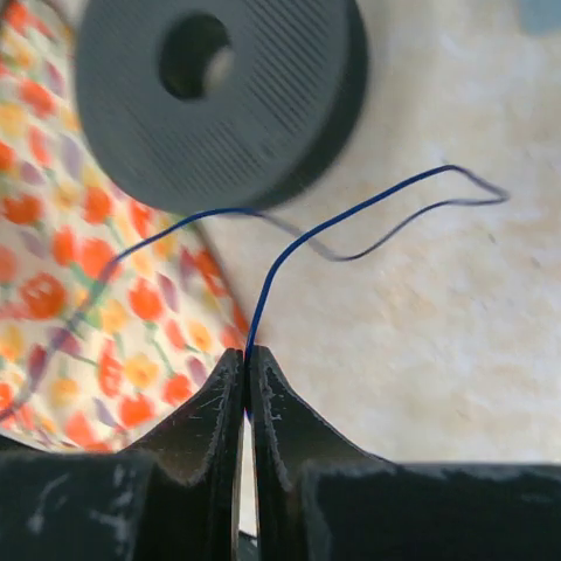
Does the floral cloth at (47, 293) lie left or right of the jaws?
left
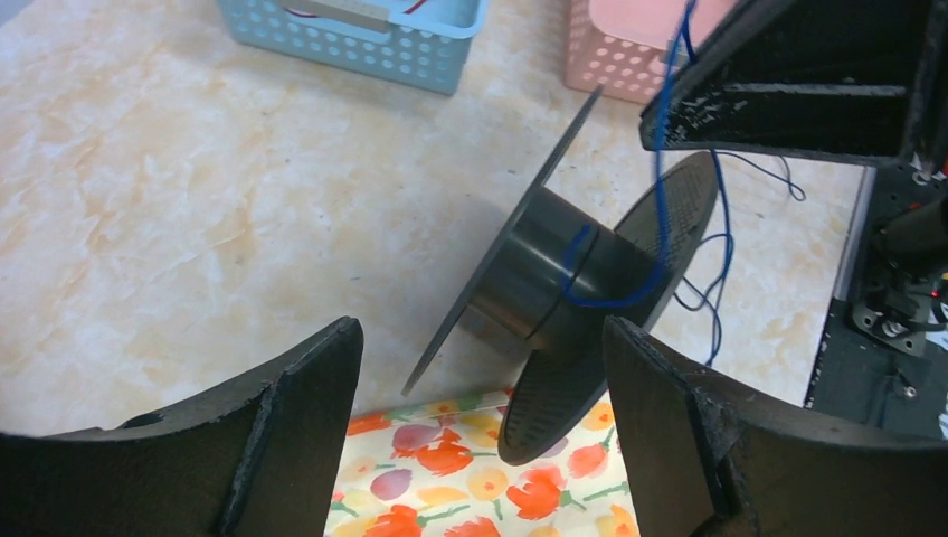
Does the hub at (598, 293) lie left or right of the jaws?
right
